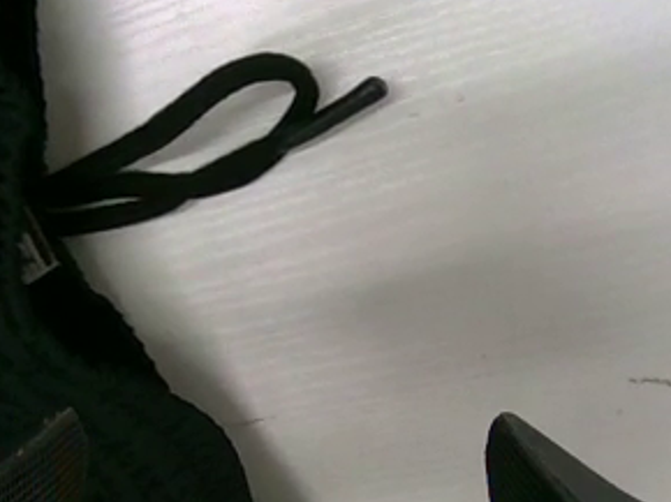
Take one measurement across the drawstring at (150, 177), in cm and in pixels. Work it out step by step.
Actual span ≈ 7.8 cm
Endpoints: (58, 235), (313, 76)
Span in the image = sqrt((313 - 58)^2 + (235 - 76)^2) = 301 px
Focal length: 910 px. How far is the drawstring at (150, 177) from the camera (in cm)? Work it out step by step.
Distance = focal length * actual span / span in the image = 910 * 7.8 / 301 = 23.6 cm
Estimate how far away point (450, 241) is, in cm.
23.5
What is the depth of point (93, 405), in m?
0.239
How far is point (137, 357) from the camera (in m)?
0.246
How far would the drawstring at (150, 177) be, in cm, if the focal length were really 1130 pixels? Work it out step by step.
Distance = focal length * actual span / span in the image = 1130 * 7.8 / 301 = 29.3 cm
